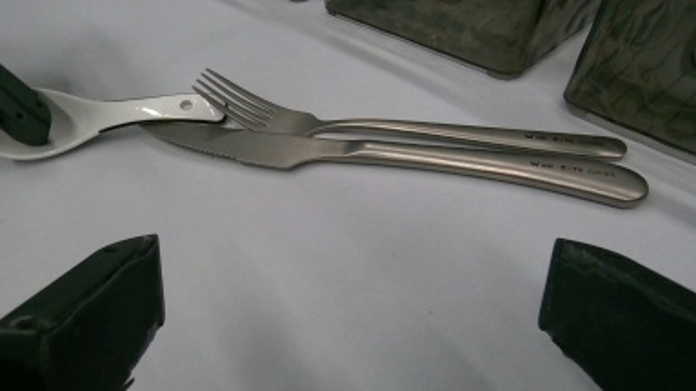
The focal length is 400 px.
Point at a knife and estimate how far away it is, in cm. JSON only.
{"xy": [595, 180], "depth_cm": 14.5}
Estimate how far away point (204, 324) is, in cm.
13.7
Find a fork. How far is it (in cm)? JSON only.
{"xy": [258, 113], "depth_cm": 20.7}
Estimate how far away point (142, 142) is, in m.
0.213
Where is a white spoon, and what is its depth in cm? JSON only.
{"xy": [84, 117], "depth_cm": 21.7}
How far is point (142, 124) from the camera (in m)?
0.213
